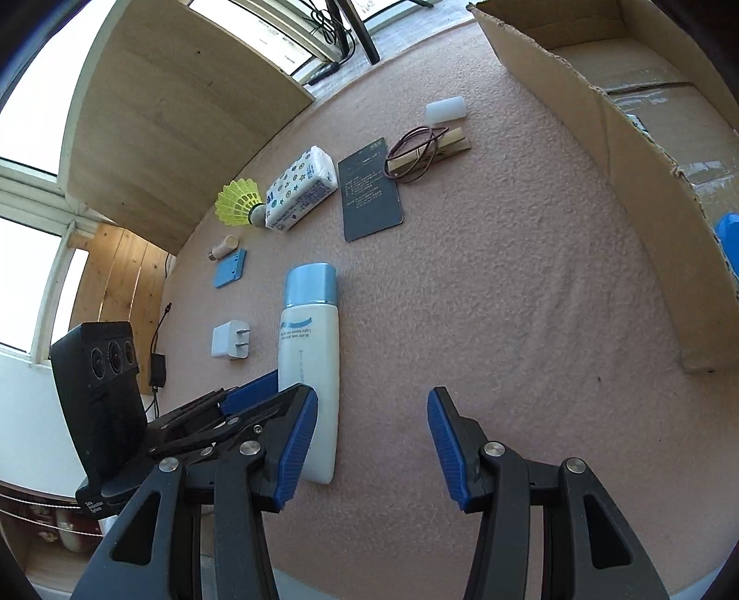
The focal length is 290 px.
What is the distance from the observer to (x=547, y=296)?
4.52 inches

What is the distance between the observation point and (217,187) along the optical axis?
45.3 cm

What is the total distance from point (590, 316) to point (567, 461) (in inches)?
2.72

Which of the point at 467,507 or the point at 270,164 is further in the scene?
the point at 270,164

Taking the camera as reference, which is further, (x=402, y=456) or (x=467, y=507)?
(x=402, y=456)

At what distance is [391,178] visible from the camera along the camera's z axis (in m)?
0.19

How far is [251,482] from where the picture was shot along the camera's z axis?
66 mm

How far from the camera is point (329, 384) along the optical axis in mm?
167

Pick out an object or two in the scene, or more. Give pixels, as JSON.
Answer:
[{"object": "cardboard box", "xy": [647, 185]}]

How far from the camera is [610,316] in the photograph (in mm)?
94

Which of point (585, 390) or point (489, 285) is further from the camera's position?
point (489, 285)

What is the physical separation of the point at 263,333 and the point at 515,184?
233 mm

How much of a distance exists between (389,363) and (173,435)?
6.17 inches

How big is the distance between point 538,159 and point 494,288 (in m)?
0.09

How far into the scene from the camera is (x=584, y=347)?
0.10 m

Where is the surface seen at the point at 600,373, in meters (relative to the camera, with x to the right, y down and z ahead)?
(0.100, 0.023, 0.093)

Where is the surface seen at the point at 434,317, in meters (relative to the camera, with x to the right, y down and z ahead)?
(0.034, -0.001, 0.150)

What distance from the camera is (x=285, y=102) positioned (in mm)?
321
